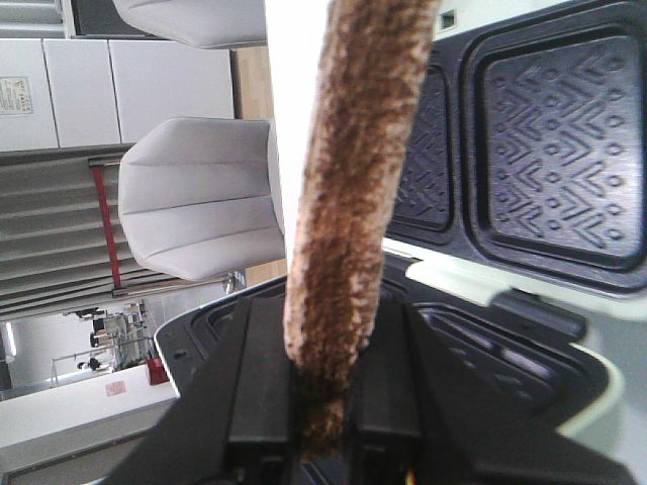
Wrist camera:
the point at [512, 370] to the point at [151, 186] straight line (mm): 1450
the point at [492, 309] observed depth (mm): 274
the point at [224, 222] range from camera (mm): 1575
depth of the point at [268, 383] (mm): 85
